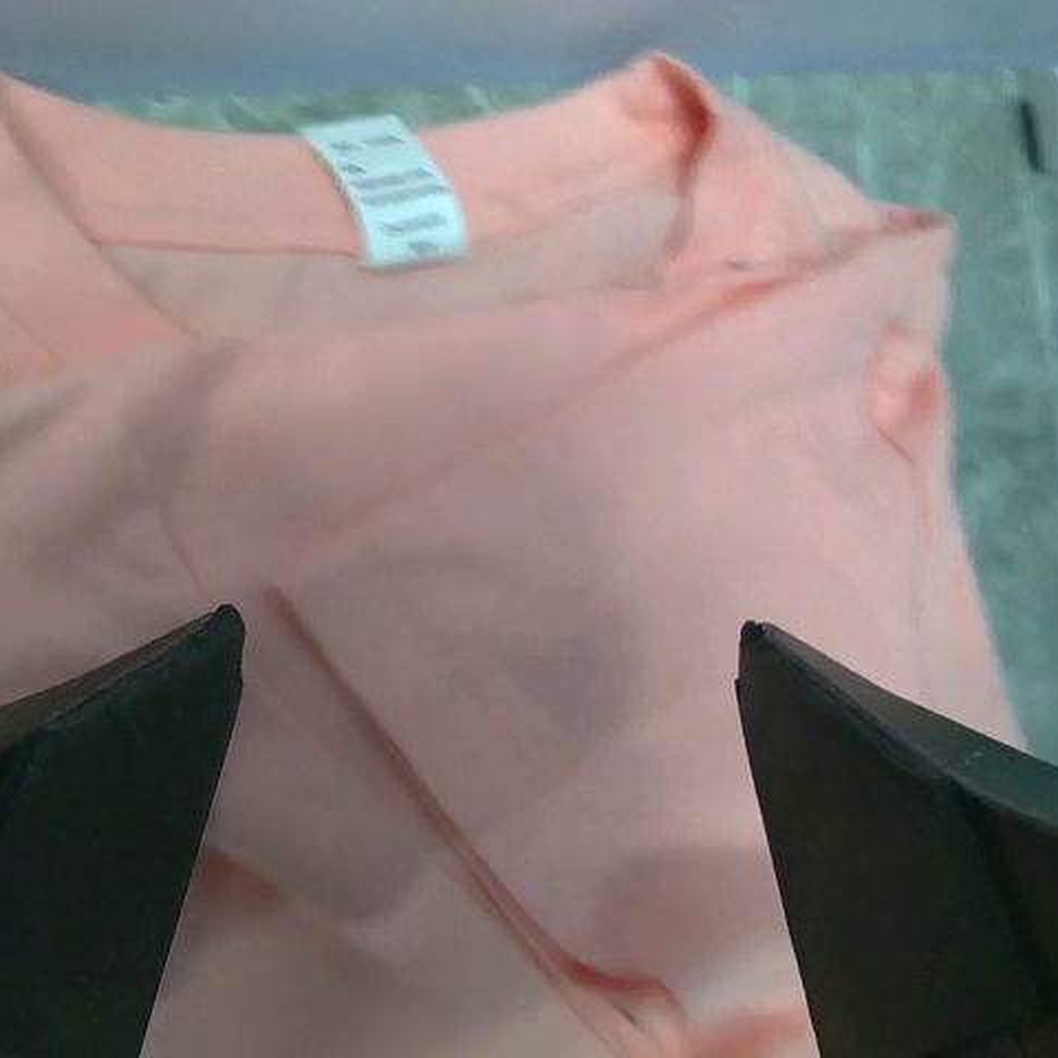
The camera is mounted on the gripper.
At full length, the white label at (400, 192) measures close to 1.3 inches.
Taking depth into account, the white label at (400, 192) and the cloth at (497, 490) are 2.8 inches apart.
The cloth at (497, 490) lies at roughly 7.2 inches from the camera.
